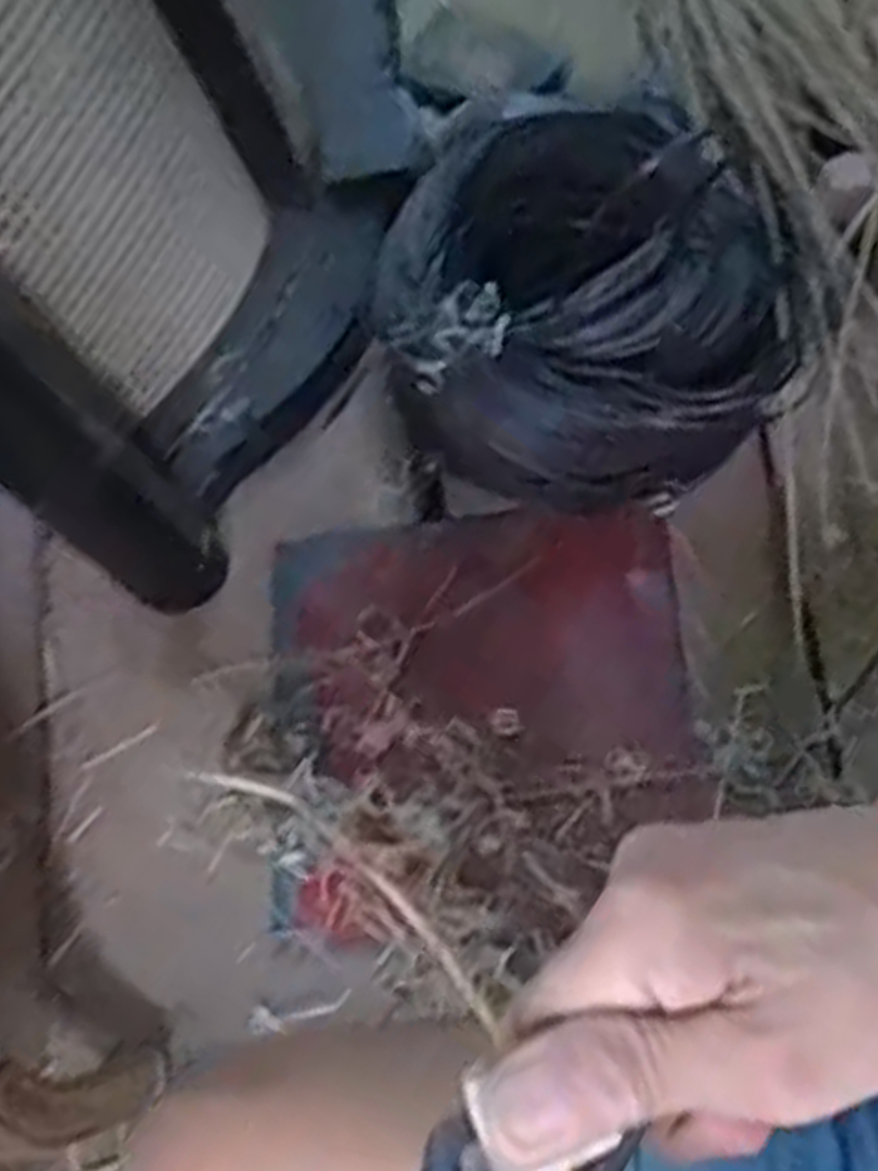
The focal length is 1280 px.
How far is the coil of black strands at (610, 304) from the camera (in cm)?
98.0
